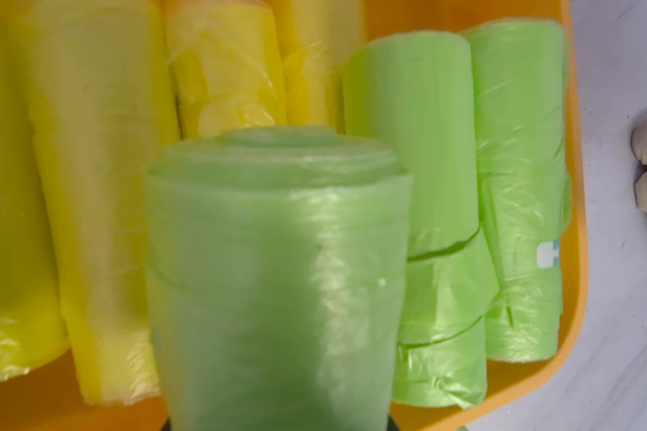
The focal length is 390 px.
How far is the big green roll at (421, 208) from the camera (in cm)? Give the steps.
Physical size ≈ 12.2 cm
Opposite edges: (401, 34), (444, 405)
Apparent size = sqrt((444 - 401)^2 + (405 - 34)^2) = 373 px
Depth = focal length * physical size / apparent size = 390 * 12.2 / 373 = 12.8 cm
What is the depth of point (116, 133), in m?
0.127
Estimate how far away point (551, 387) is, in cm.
29.9
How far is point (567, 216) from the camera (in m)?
0.160
